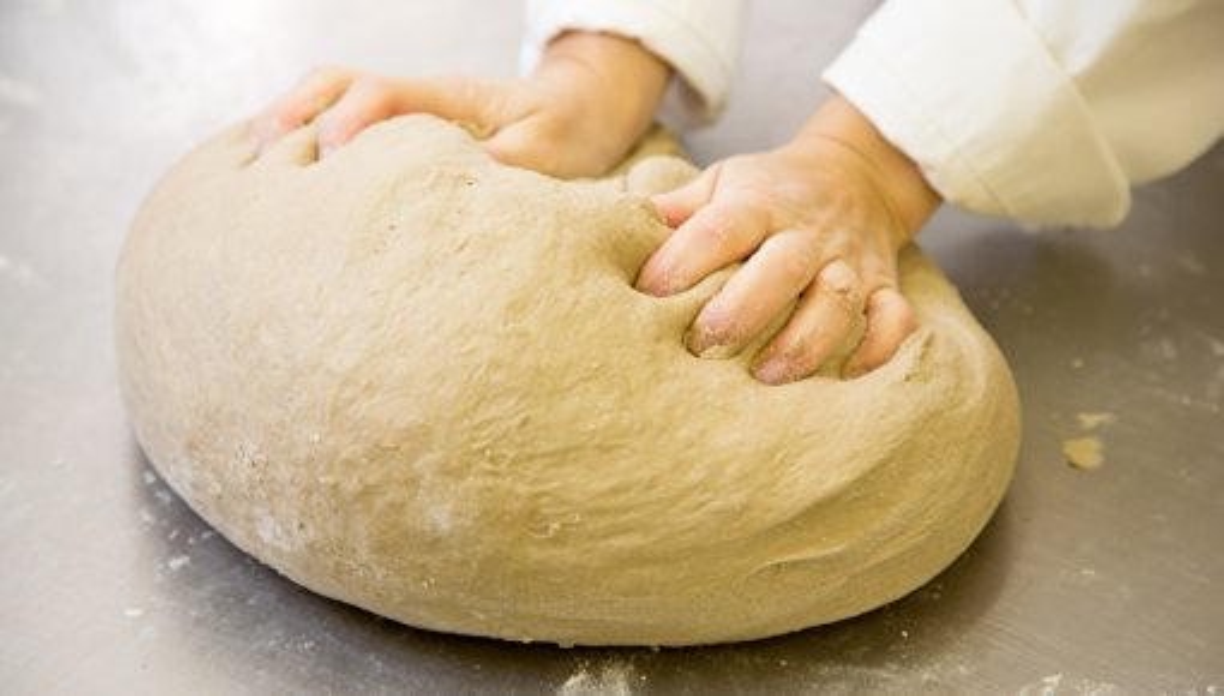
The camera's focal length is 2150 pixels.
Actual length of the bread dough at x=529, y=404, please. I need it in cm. 48.0
